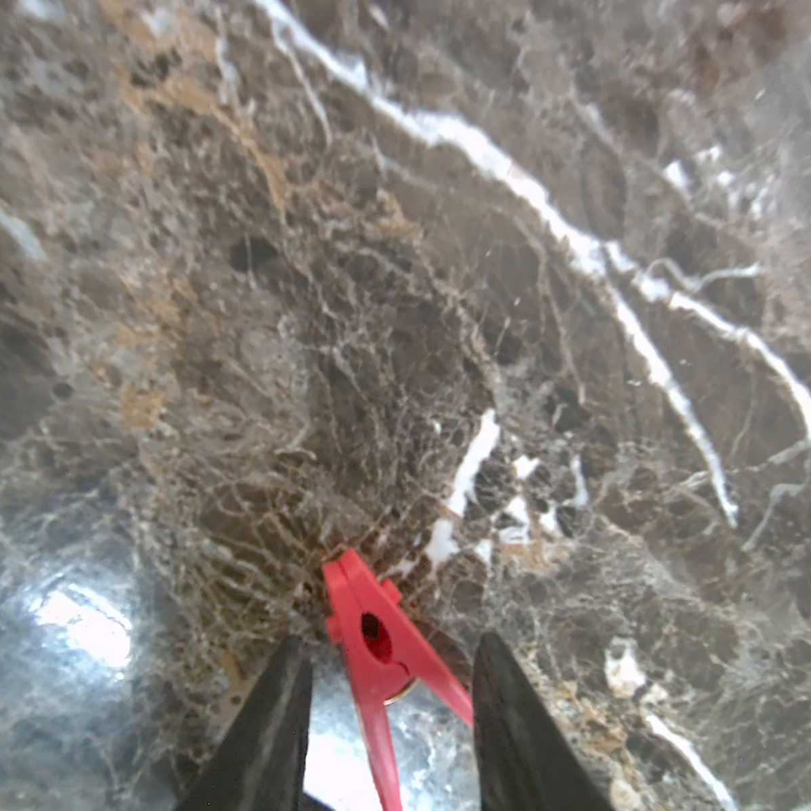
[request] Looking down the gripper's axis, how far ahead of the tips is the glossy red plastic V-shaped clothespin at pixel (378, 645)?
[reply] 0.6 centimeters
